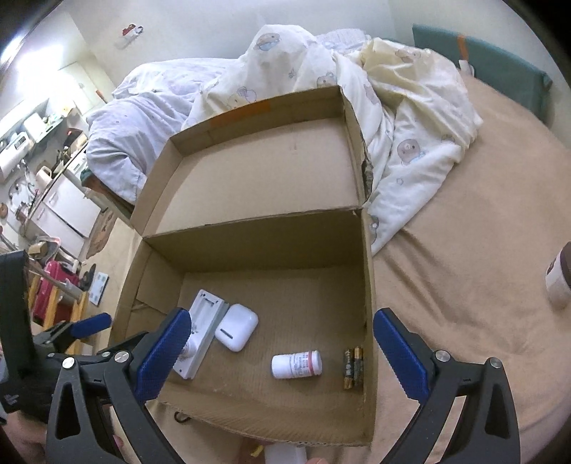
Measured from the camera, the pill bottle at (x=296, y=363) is 0.193 metres away.
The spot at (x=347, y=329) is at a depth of 0.219 metres.
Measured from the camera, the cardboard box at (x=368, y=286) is 0.151 metres away.
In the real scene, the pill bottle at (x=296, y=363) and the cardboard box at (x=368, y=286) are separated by 0.107 metres, point to point.
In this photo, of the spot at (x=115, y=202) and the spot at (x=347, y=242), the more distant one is the spot at (x=115, y=202).
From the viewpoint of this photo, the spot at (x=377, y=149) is 0.269 metres away.
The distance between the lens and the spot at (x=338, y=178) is 0.196 metres.
